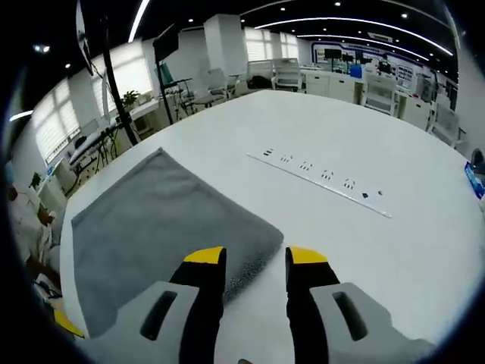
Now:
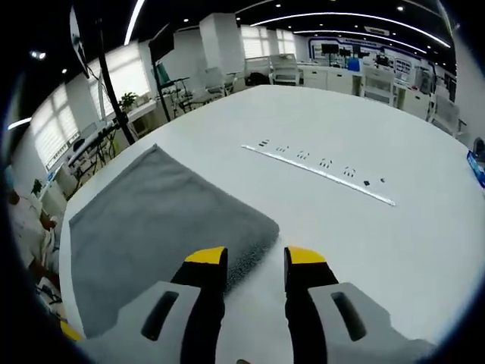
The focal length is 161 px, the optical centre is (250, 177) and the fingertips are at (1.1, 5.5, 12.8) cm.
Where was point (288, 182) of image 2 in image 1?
[291, 192]
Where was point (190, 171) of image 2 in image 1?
[196, 178]
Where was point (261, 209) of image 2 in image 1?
[266, 219]
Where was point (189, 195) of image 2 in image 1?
[196, 201]
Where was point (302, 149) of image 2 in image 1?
[305, 160]
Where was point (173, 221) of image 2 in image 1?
[180, 226]
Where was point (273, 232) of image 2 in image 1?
[278, 240]
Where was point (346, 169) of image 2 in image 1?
[346, 181]
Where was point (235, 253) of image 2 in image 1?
[242, 259]
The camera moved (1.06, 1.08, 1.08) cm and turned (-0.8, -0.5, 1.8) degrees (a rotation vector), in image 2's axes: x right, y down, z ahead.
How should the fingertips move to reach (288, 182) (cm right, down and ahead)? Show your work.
In image 1: (291, 192)
Lens distortion: small
Without the rotation = (291, 192) rotated by (0.8, 0.5, -1.8) degrees = (293, 188)
Disparity in y = 188 − 182 = 6 px, too small to triangulate
Estimated depth ≈ 22.3 cm
Right of the camera = (x − centre x) × depth / focal length = (288 − 250) × 22.3 / 161 = 5.3 cm
Down from the camera = (y − centre y) × depth / focal length = (182 − 177) × 22.3 / 161 = 0.7 cm
Offset = (right, down, depth) − fingertips = (5.3, 0.7, 22.3) − (1.1, 5.5, 12.8) = (4.2, -4.8, 9.5) cm
Would the fingertips close on that exact spot? no
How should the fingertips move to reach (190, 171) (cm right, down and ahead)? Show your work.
In image 1: (196, 178)
Lens distortion: small
Without the rotation = (196, 178) rotated by (0.8, 0.5, -1.8) degrees = (198, 177)
Disparity in x = 198 − 190 = 8 px, too small to triangulate
Estimated depth ≈ 28.1 cm
Right of the camera ≈ -11.0 cm
Down from the camera ≈ -1.0 cm
Offset = (right, down, depth) − fingertips = (-11.0, -1.0, 28.1) − (1.1, 5.5, 12.8) = (-12.1, -6.5, 15.3) cm
Would the fingertips close on that exact spot? no
